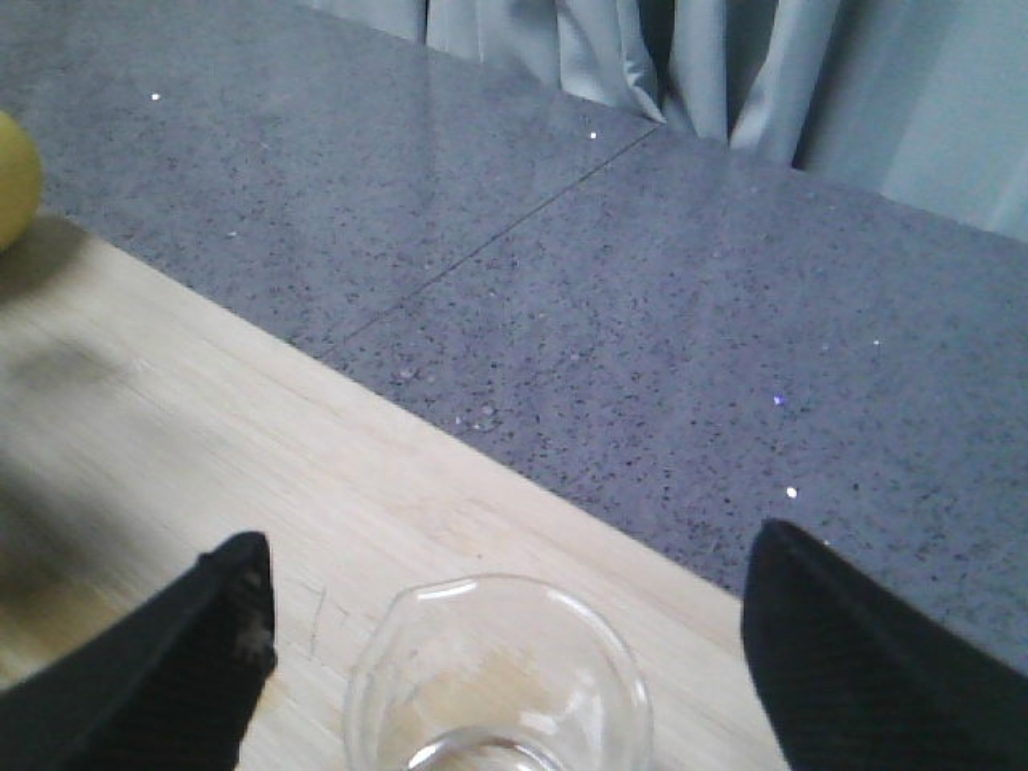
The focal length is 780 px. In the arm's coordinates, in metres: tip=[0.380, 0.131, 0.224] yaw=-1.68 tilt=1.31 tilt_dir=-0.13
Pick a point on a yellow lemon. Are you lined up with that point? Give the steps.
Yellow lemon: at (20, 159)
Going straight down, the gripper lands: below the picture
Gap right in the picture ~ -0.176 m
Gap up in the picture ~ 0.204 m
Picture right, in the arm's axes = (cos(yaw), sin(yaw)) = (cos(-1.68), sin(-1.68)) = (-0.109, -0.994)
Picture up, in the arm's axes = (-sin(yaw), cos(yaw)) = (0.994, -0.109)
Move = gap right * picture right + gap up * picture up = -0.176 * (-0.109, -0.994) + 0.204 * (0.994, -0.109) = (0.222, 0.153) m
Goal = tip + move = (0.380, 0.131) + (0.222, 0.153) = (0.602, 0.284) m
Distance to move = sqrt(0.222**2 + 0.153**2) = 0.270 m
Lined up (within 0.02 m)? 0.270 >= 0.02, so no
